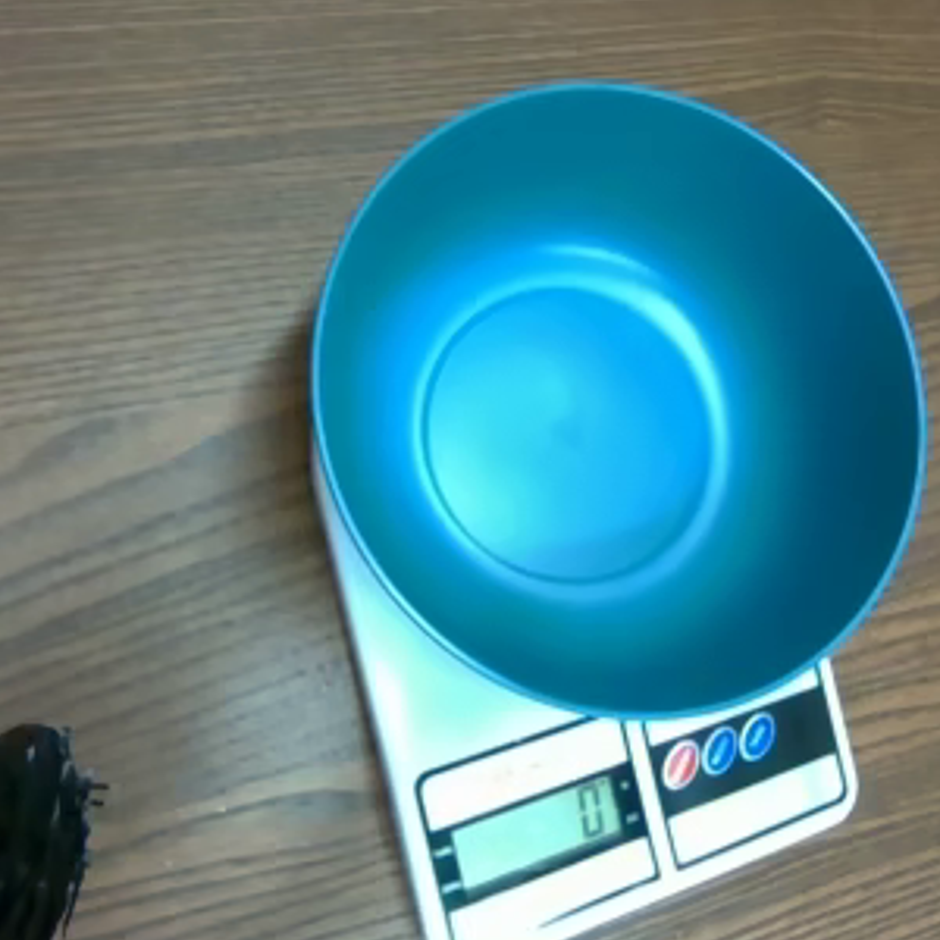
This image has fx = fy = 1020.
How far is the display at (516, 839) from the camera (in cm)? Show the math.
True size ≈ 5.1 cm
Opposite edges: (459, 862), (616, 801)
Apparent size = √((616 - 459)² + (862 - 801)²) = 168 px
Distance = focal length · true size / apparent size = 1020 · 5.1 / 168 = 31.0 cm
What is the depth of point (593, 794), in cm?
31.5
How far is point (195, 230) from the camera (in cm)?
33.6
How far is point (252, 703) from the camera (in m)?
0.31
